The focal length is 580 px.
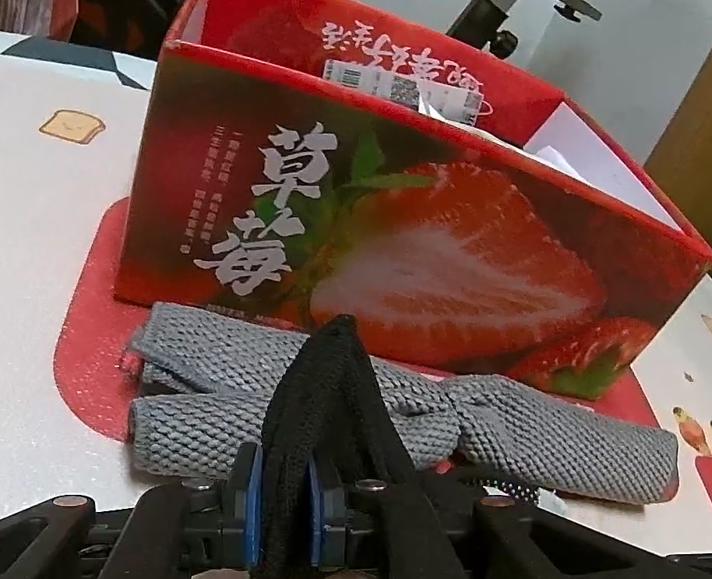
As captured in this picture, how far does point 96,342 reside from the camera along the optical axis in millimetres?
239

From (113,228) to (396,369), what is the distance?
17.0cm

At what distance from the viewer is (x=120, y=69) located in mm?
474

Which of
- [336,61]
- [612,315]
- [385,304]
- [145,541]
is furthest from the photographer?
[336,61]

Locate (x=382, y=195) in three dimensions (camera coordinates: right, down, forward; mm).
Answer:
(12, -39, 242)

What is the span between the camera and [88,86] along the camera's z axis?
0.42m

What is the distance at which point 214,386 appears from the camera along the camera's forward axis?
8.76 inches

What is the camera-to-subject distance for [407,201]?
0.805 feet

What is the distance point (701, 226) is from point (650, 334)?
2.066 ft

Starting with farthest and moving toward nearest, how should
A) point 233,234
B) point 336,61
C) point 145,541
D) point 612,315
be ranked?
point 336,61 → point 612,315 → point 233,234 → point 145,541

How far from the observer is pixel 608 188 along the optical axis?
387 mm

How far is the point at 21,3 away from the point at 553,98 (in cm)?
60.8

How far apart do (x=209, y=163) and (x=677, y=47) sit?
88.1 cm

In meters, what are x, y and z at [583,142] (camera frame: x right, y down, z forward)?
(0.181, -0.116, 0.425)

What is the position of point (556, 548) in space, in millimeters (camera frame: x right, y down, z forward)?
(34, 41, 84)

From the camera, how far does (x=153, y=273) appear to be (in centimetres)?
25.4

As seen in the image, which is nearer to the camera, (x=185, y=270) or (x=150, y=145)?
(x=150, y=145)

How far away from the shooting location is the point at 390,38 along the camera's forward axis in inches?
16.28

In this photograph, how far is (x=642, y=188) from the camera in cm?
36.0

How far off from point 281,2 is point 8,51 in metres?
0.26

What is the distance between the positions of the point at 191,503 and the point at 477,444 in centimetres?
18.8

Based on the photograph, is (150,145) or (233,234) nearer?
(150,145)

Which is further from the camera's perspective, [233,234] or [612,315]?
[612,315]
